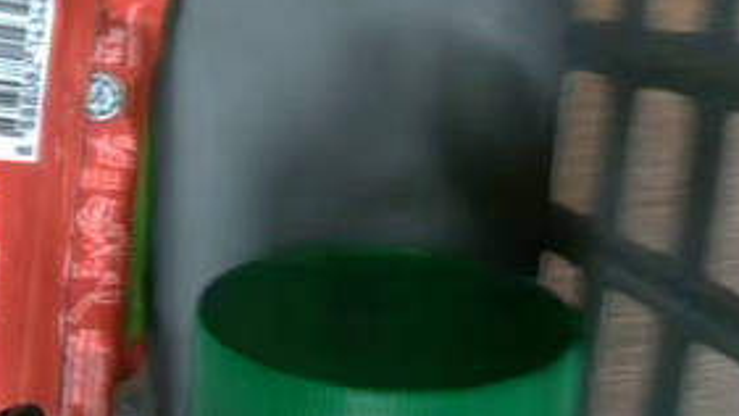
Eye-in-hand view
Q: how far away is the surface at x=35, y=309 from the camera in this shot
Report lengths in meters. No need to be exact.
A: 0.14 m
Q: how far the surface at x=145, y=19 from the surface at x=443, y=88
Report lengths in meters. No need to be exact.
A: 0.06 m
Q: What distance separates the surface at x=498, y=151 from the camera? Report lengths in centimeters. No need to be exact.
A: 18 cm
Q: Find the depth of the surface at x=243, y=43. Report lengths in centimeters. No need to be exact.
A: 17 cm
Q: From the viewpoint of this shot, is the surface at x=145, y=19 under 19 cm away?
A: Yes
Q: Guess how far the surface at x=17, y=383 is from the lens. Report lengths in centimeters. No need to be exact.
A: 14 cm
